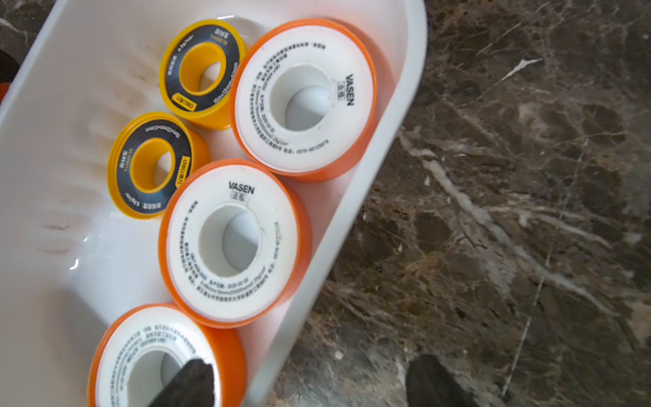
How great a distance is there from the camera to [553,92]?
0.153 metres

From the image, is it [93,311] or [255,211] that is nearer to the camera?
[255,211]

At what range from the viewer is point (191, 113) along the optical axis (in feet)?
0.555

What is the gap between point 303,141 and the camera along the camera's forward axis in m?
0.148

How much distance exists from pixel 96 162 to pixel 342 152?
0.150 m

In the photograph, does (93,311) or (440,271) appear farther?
(93,311)

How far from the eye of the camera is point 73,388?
6.78 inches

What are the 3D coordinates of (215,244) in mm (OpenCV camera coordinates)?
(-57, 19, 166)

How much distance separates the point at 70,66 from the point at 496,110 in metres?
0.210

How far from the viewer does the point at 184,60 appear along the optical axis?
177 millimetres

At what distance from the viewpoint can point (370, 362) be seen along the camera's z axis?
0.512 feet

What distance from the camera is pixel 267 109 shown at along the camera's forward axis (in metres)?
0.154

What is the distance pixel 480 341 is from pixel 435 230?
48mm

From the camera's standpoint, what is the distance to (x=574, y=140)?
0.149m

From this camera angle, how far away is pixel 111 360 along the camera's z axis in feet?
0.510

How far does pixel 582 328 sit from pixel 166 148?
0.694 feet

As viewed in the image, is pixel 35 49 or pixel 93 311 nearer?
pixel 35 49

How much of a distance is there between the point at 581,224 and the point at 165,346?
0.192 metres

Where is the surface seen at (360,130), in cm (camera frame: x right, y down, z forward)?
(1.5, -3.0, 14.3)

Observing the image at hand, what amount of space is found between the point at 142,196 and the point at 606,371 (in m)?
0.225

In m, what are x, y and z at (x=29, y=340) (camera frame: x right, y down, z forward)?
(-0.170, 0.073, 0.181)
